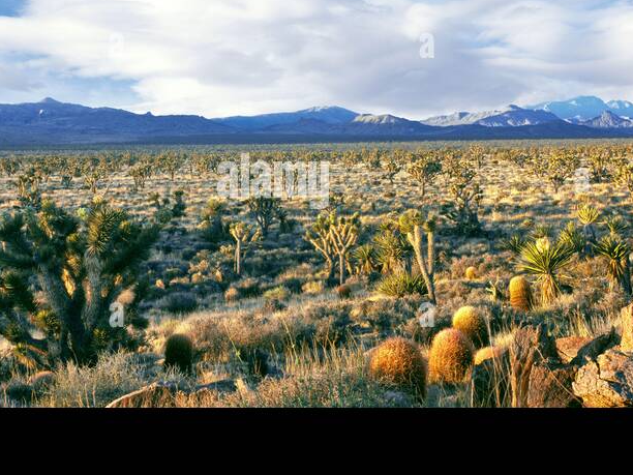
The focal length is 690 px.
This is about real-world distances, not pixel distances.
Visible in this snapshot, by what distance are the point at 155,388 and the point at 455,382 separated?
287 centimetres

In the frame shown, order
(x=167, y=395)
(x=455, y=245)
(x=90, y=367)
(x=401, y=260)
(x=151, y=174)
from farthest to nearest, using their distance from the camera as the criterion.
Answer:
(x=151, y=174) → (x=455, y=245) → (x=401, y=260) → (x=90, y=367) → (x=167, y=395)

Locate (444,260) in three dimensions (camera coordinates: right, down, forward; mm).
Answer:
(3372, 604, 18684)

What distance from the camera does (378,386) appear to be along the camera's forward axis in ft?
17.6

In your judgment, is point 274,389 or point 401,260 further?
point 401,260

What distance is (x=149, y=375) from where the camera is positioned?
28.0ft

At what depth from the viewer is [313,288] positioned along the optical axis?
16527 mm

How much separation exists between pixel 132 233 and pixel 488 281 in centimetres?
907

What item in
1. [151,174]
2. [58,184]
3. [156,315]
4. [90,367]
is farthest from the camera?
[151,174]

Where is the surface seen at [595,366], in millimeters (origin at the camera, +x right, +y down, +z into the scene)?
(1559, 726, 4003)

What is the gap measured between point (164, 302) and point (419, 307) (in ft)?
19.5

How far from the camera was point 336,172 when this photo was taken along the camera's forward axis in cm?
4961

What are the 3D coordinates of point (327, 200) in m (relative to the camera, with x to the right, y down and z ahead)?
(0.43, -1.63, 30.31)

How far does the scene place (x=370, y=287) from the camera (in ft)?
54.7

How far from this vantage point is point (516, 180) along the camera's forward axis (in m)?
40.2

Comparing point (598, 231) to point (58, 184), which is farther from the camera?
point (58, 184)

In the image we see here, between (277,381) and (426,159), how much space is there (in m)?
37.1

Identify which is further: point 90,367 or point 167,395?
point 90,367

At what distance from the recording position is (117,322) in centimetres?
997

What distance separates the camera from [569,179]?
39670 millimetres

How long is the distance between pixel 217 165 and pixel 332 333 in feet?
144

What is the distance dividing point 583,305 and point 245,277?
8.76 metres

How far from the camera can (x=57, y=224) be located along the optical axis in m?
9.47
